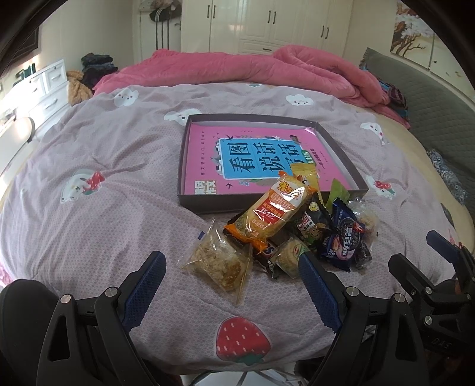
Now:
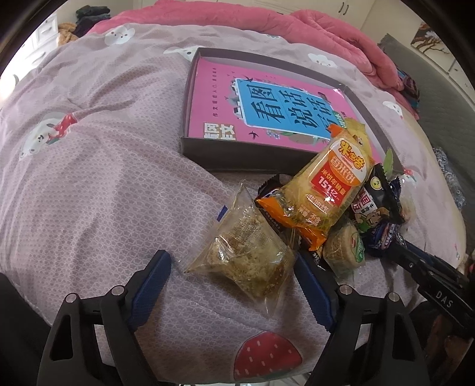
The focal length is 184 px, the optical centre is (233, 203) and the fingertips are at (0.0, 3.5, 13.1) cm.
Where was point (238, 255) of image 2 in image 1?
[208, 256]
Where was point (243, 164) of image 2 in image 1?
[219, 207]
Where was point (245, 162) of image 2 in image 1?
[220, 206]
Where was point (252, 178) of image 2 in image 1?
[226, 216]
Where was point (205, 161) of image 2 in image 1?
[195, 208]
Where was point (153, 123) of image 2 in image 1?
[161, 183]
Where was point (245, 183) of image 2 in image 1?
[219, 219]
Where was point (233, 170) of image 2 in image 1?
[214, 212]
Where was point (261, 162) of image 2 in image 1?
[231, 204]
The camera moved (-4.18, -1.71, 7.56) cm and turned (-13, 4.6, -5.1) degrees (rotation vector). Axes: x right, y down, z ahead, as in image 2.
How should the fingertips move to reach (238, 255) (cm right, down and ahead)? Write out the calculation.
Match in image 1: (208, 256)
Lens distortion: small
Without the rotation = (208, 256) rotated by (13, -4.6, 5.1) degrees = (191, 210)
Disparity in x = 191 - 238 = -47 px
Pixels from centre = 191 - 233 = -42 px
Depth = (focal length * move right - pixels from centre * move ahead) / disparity = (184 * (-4.18) - (-42) * 7.56) / (-47) = (-769.12 - (-317.52)) / (-47) = -451.6 / (-47) = 9.6 cm
Right of the camera = (x - centre x) * depth / focal length = (238 - 233) * 9.6 / 184 = 0.3 cm
Down from the camera = (y - centre y) * depth / focal length = (255 - 203) * 9.6 / 184 = 2.7 cm
From the fingertips = (right, down, depth) - fingertips = (0.3, 2.7, 9.6) - (0.0, 3.5, 13.1) = (0.3, -0.8, -3.5) cm
Between the fingers? maybe
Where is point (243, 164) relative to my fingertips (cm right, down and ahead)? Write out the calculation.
Match in image 1: (219, 207)
Lens distortion: small
Without the rotation = (219, 207) rotated by (13, -4.6, 5.1) degrees = (205, 163)
Disparity in x = 205 - 243 = -38 px
Pixels from centre = 205 - 233 = -28 px
Depth = (focal length * move right - pixels from centre * move ahead) / disparity = (184 * (-4.18) - (-28) * 7.56) / (-38) = (-769.12 - (-211.68)) / (-38) = -557.44 / (-38) = 14.7 cm
Right of the camera = (x - centre x) * depth / focal length = (243 - 233) * 14.7 / 184 = 0.8 cm
Down from the camera = (y - centre y) * depth / focal length = (164 - 203) * 14.7 / 184 = -3.1 cm
From the fingertips = (right, down, depth) - fingertips = (0.8, -3.1, 14.7) - (0.0, 3.5, 13.1) = (0.8, -6.6, 1.6) cm
Between the fingers? no
